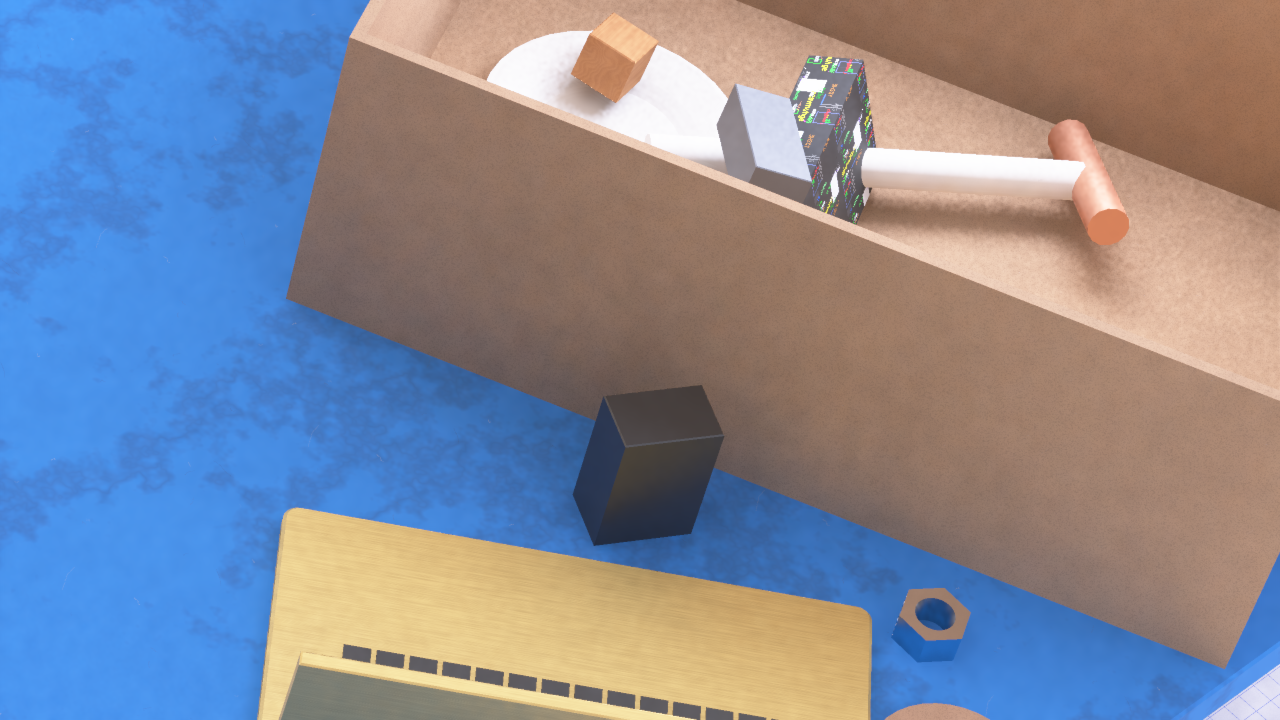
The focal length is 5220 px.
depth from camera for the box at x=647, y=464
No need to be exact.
I'd say 3.0 metres.
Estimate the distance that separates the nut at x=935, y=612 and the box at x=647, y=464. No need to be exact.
Roughly 0.2 metres in a straight line.
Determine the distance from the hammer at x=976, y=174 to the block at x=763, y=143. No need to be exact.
Looks like 0.2 metres.
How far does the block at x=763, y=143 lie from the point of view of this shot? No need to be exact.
The camera is 3.1 metres from the block at x=763, y=143.
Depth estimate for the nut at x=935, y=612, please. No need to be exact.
It's about 3.1 metres away.
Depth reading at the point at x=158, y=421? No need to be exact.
3.0 metres or so.
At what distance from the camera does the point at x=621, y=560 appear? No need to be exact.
That's 3.0 metres.
